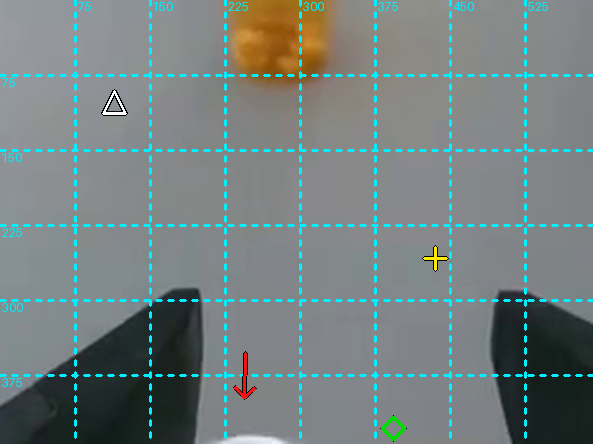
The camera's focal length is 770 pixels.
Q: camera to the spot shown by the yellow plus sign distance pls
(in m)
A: 0.236
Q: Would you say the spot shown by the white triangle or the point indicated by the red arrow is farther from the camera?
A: spot shown by the white triangle
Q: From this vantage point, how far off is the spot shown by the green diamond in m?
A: 0.197
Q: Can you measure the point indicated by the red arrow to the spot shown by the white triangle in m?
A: 0.140
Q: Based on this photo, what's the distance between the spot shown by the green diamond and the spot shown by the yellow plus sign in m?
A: 0.060
